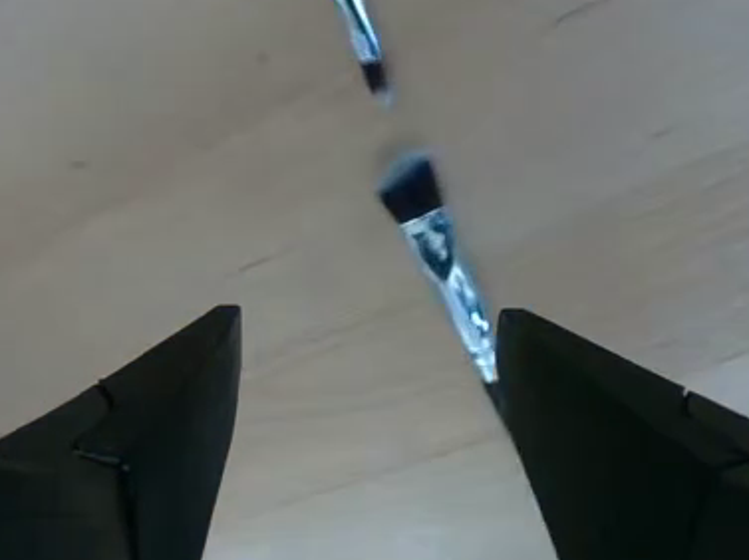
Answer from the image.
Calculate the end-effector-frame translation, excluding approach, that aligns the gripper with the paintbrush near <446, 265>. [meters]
Right 0.019 m and up 0.001 m.
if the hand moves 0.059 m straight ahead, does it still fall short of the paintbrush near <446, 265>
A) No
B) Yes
A
